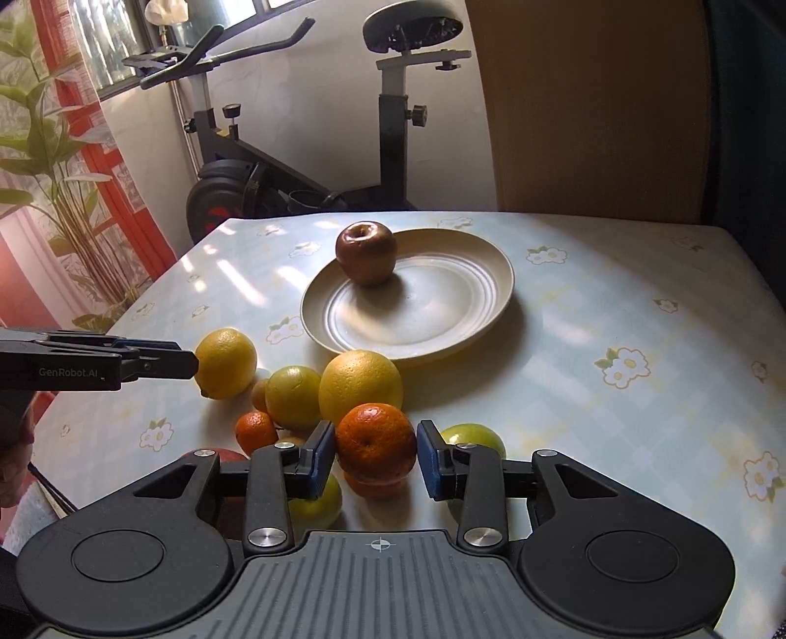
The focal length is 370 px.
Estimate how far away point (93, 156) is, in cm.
62.4
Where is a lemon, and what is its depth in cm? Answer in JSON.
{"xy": [225, 353], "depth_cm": 29.0}
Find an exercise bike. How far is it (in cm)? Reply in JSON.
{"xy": [241, 180], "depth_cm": 96.6}
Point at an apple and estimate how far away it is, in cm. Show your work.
Location: (367, 247)
Edge pixels: (335, 253), (396, 253)
Size in the image = 396 - 335 = 61 px
Physical size: about 5.9 cm
Depth = focal length * physical size / size in the image = 370 * 5.9 / 61 = 35.8 cm
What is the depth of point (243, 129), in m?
1.15
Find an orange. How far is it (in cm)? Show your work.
Location: (375, 435)
Edge pixels: (376, 403), (376, 484)
Size in the image = 484 - 403 = 81 px
Physical size: about 3.1 cm
Depth = focal length * physical size / size in the image = 370 * 3.1 / 81 = 14.2 cm
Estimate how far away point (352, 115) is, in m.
1.01
